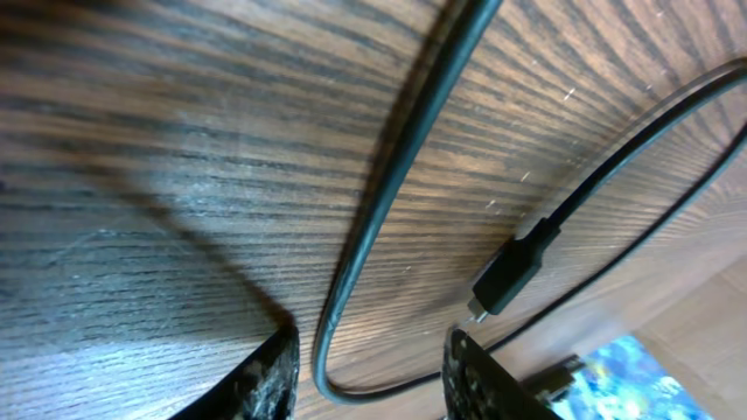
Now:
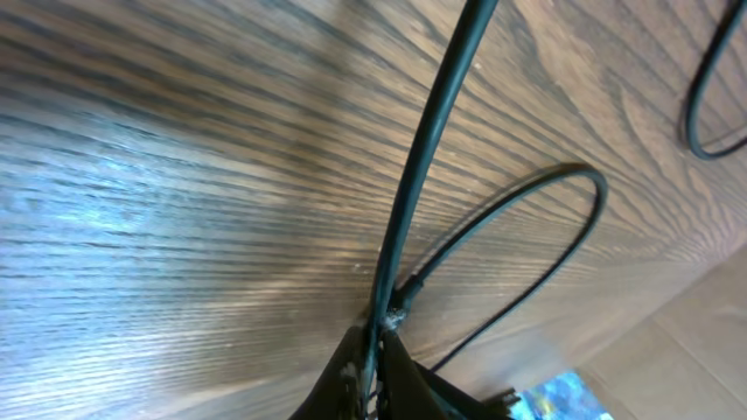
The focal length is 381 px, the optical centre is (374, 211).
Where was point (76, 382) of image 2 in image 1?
[151, 372]
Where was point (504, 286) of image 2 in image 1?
[620, 236]
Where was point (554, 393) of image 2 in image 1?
[609, 358]
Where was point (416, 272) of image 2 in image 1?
[549, 215]
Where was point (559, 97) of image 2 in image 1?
out of view
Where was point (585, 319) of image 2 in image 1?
[667, 276]
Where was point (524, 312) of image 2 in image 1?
[623, 268]
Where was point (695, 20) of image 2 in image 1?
out of view
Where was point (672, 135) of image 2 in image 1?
out of view
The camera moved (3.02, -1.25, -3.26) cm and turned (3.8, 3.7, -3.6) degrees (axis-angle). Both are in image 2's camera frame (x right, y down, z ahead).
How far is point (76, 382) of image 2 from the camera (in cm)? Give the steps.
In image 1: (151, 372)
Lens distortion: small
With the camera's turn undone = (151, 372) rotated by (-3.8, -3.7, 3.6) degrees = (98, 394)
Disparity in x = 98 − 76 = 22 px
Pixels from centre = 98 − 374 = -276 px
Depth = (focal length × move right − pixels from centre × move ahead) / disparity = (381 × 3.02 − (-276) × (-3.26)) / 22 = (1150.62 − 899.76) / 22 = 250.86 / 22 = 11.4 cm
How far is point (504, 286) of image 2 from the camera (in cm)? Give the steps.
In image 1: (620, 236)
Lens distortion: small
With the camera's turn undone = (620, 236) rotated by (-3.8, -3.7, 3.6) degrees = (585, 274)
Disparity in x = 585 − 504 = 81 px
Pixels from centre = 585 − 374 = 211 px
Depth = (focal length × move right − pixels from centre × move ahead) / disparity = (381 × 3.02 − 211 × (-3.26)) / 81 = (1150.62 − (-687.86)) / 81 = 1838.48 / 81 = 22.7 cm
